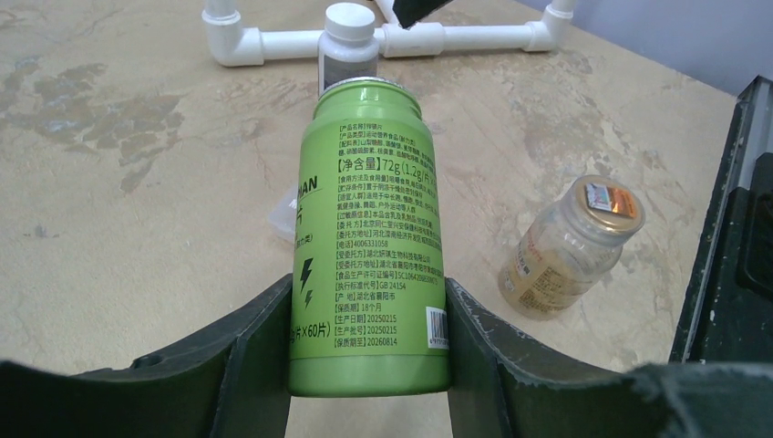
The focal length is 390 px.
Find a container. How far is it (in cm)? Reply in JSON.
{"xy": [368, 332], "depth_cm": 10.2}
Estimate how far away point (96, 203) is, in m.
0.270
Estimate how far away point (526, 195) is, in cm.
33.4
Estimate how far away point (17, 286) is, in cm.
22.9
